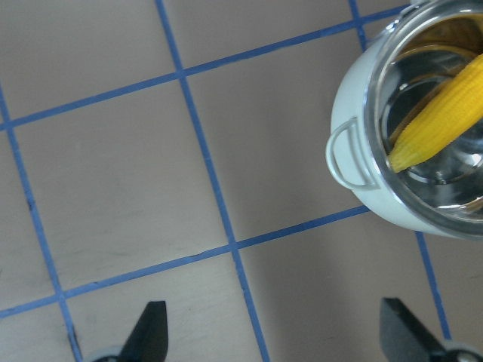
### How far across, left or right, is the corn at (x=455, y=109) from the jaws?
For the corn at (x=455, y=109): 21.2 centimeters to the right.

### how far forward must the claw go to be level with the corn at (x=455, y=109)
22.0 centimeters ahead.

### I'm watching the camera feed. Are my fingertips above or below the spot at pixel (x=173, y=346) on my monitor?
The fingertips appear above the spot at pixel (x=173, y=346) in the photo.

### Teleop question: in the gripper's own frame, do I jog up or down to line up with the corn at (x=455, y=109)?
In the gripper frame, the vertical direction toward the corn at (x=455, y=109) is up.

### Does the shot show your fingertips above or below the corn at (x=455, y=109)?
The fingertips appear below the corn at (x=455, y=109) in the shot.

